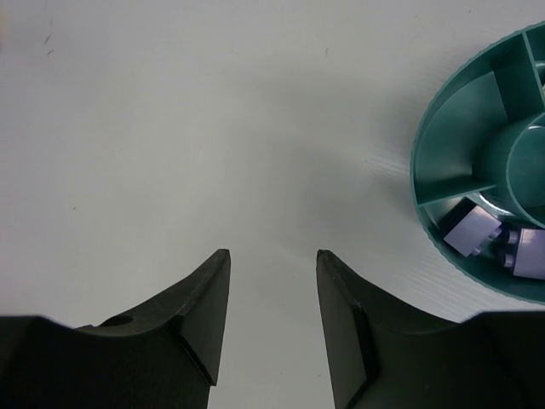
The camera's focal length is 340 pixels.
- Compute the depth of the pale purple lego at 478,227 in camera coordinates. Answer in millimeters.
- 218 mm, roughly.
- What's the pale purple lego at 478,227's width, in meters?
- Just about 0.022 m.
